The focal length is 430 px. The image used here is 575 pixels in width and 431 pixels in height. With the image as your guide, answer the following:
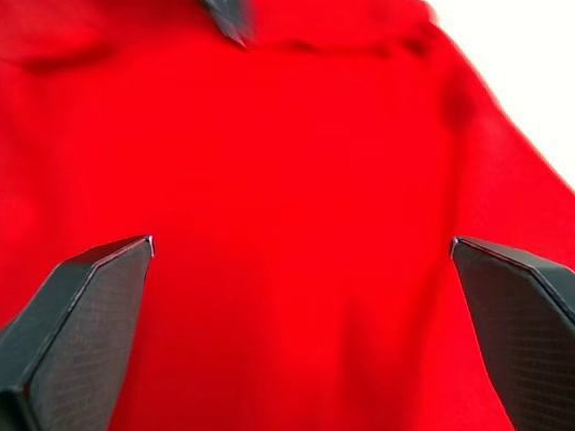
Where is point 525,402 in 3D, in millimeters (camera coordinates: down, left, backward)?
(32, -41, -74)

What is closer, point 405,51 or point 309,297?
point 309,297

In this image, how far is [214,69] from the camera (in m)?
0.222

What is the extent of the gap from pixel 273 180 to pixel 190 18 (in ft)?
0.404

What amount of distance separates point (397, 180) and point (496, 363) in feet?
0.374

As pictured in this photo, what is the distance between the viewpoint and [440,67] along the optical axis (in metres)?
0.229

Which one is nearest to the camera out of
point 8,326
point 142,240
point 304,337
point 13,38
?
point 8,326

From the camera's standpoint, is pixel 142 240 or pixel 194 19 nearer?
pixel 142 240

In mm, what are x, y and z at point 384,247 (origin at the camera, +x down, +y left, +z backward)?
(13, -38, -165)

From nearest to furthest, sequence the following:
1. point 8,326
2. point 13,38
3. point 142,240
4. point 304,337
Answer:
point 8,326
point 142,240
point 304,337
point 13,38

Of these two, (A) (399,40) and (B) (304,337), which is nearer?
(B) (304,337)

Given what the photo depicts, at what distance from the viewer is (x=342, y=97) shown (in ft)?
0.715

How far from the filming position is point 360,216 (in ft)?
0.576

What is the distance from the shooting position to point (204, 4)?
0.245m

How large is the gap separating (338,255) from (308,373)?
0.156 feet

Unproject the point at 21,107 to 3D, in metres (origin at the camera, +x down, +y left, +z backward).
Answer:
(-0.050, 0.123, -0.191)

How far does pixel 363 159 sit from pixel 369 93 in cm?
4.6

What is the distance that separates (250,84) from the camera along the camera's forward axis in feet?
0.716

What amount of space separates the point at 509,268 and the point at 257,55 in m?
0.190

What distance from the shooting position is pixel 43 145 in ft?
0.598

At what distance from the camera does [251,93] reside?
215mm

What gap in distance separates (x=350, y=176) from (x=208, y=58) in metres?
0.104

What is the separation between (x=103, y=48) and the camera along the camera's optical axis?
22.1 centimetres
